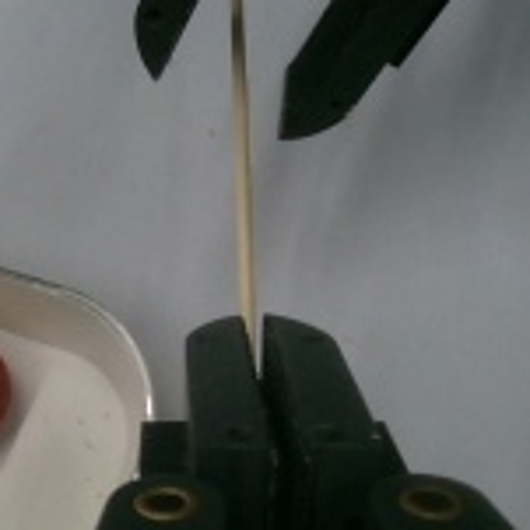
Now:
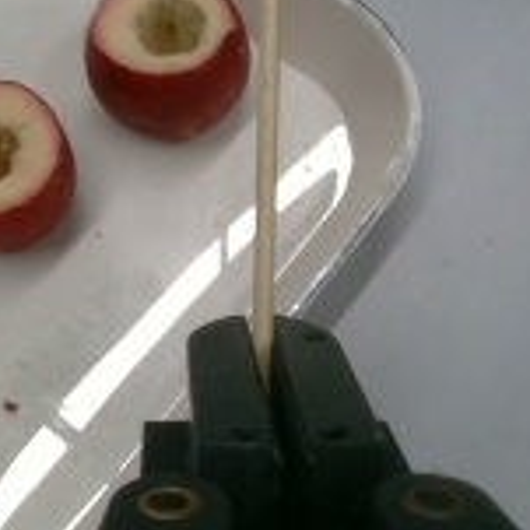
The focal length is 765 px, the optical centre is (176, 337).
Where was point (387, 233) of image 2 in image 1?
hidden
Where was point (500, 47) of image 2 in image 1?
[238, 261]
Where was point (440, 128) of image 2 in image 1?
hidden
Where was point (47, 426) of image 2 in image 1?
out of view
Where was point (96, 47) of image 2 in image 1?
out of view
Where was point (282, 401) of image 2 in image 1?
on the gripper
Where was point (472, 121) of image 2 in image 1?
hidden
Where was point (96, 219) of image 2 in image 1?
out of view
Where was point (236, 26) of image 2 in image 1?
out of view
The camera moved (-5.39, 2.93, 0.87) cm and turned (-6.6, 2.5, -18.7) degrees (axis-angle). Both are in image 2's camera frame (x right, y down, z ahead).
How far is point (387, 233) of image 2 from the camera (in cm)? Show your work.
Same point in image 1: hidden, so can't triangulate
Estimated depth ≈ 14.9 cm
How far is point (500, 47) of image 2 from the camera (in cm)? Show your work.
Same point in image 1: (238, 261)
Lens distortion: small
Without the rotation = (238, 261) rotated by (6.6, -2.5, 18.7) degrees = (242, 192)
Parallax in x = 242 − 500 = -258 px
Pixels from centre = 242 − 176 = 66 px
Depth = (focal length × move right − pixels from centre × move ahead) / parallax = (765 × (-5.39) − 66 × 0.87) / (-258) = (-4123.35 − 57.42) / (-258) = -4180.77 / (-258) = 16.2 cm
